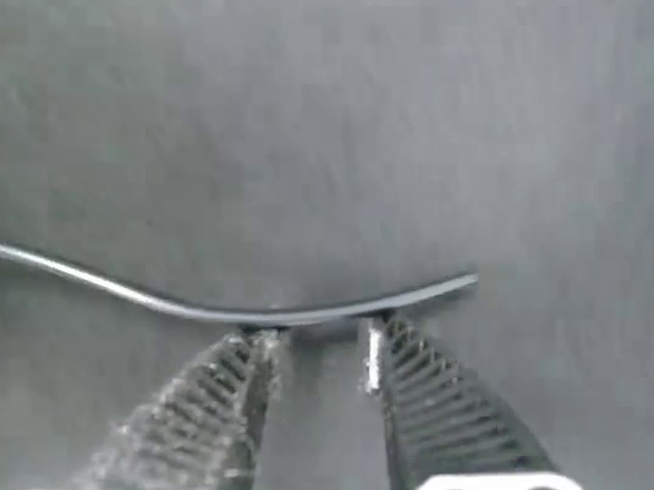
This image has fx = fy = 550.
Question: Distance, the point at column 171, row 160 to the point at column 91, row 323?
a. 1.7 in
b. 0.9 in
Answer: a. 1.7 in

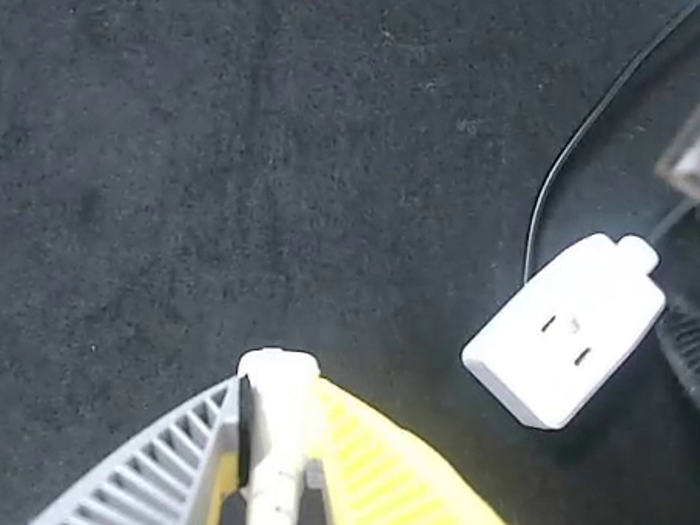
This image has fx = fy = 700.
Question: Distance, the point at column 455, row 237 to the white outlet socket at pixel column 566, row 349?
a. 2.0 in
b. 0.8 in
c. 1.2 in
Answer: a. 2.0 in

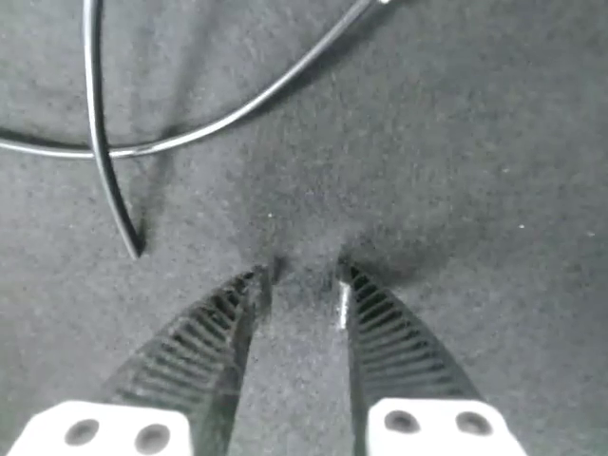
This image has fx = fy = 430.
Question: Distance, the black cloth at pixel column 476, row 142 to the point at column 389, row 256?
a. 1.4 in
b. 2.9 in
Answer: a. 1.4 in

